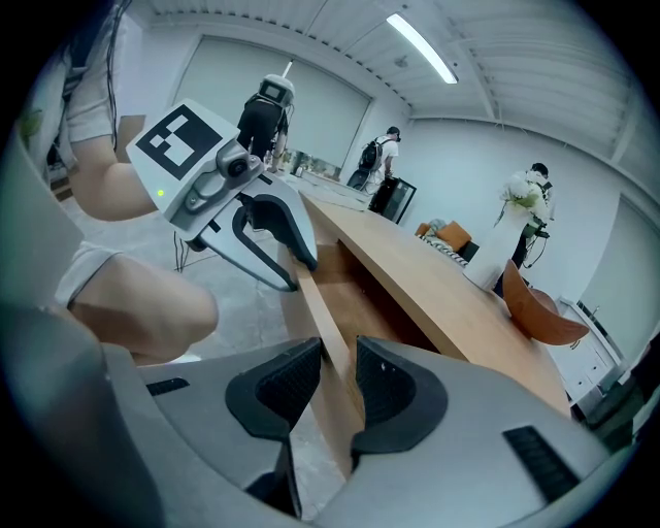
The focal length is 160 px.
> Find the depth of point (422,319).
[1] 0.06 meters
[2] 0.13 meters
[2]
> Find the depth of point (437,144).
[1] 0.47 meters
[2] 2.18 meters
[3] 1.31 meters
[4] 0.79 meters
[2]
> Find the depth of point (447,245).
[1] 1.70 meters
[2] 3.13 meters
[1]
